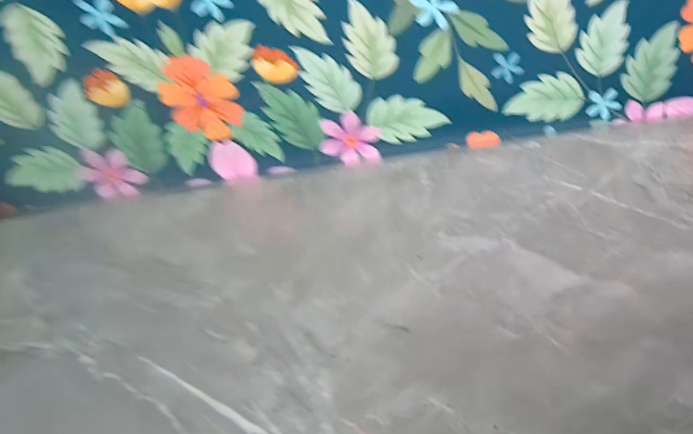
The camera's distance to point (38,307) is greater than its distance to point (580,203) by 135 mm.
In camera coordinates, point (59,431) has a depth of 446 mm.
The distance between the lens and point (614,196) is 405 mm.
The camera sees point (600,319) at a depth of 340 mm.
